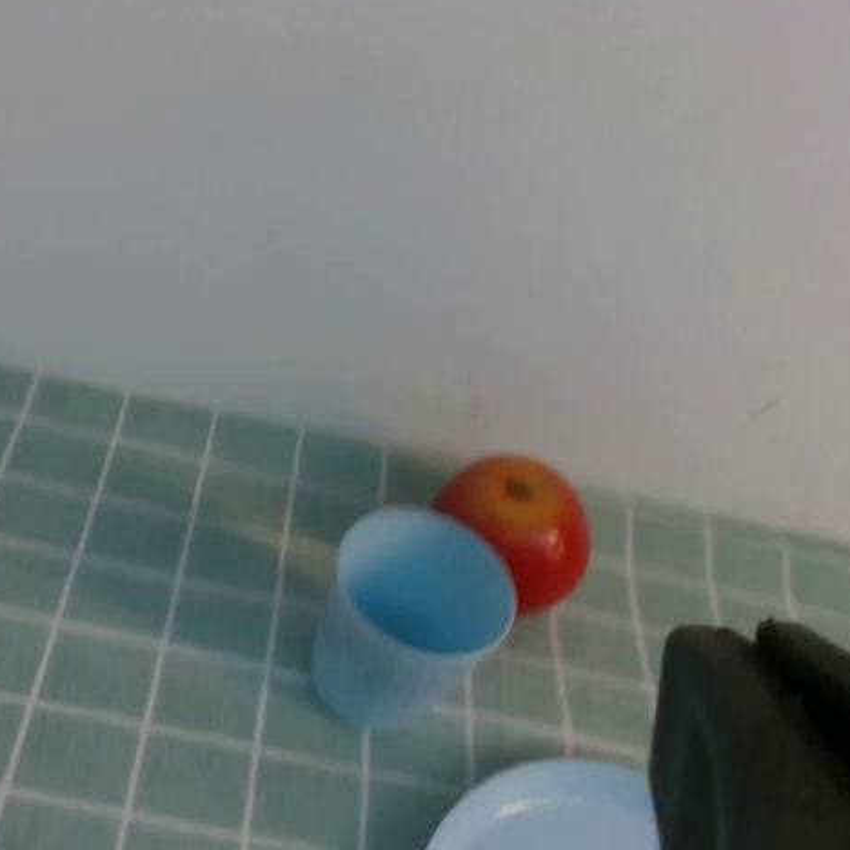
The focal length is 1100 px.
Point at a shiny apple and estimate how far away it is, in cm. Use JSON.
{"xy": [520, 525], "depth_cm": 50.2}
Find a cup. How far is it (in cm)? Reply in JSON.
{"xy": [407, 616], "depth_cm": 50.9}
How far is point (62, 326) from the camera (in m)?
0.572
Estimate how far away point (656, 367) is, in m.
0.572
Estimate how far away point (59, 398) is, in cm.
58.0
